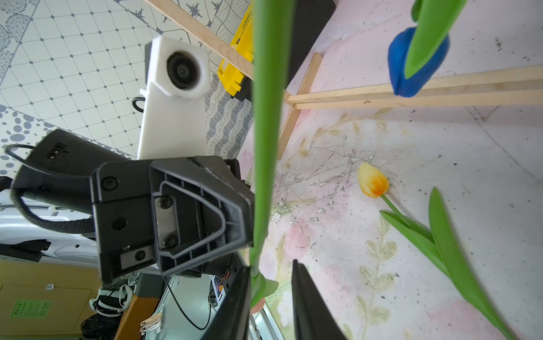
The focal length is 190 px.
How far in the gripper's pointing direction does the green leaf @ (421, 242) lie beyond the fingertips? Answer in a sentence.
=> Along the gripper's pointing direction, the green leaf @ (421, 242) lies ahead of the fingertips by 0.083 metres.
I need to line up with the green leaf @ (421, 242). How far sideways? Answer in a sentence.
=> Lining my fingers up with the green leaf @ (421, 242) takes a sideways move of 0.158 metres to the right.
